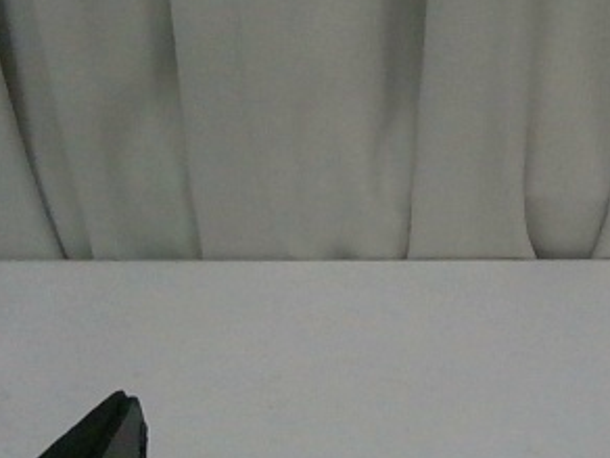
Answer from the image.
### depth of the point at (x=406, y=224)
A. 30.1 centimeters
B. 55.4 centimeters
B.

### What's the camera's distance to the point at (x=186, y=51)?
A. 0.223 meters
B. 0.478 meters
B.

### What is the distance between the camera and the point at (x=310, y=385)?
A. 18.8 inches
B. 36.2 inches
A.

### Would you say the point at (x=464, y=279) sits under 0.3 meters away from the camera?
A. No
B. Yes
A.

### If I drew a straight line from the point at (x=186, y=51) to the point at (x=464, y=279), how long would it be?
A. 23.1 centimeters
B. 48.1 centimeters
A.

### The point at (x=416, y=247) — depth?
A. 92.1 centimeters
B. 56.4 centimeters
B.

